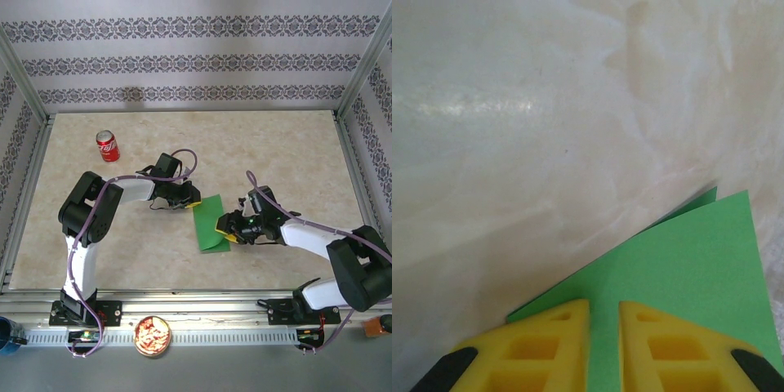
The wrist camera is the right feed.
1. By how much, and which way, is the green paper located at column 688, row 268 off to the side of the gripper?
right by 32 millimeters
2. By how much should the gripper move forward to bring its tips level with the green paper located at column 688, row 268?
approx. 30 millimeters
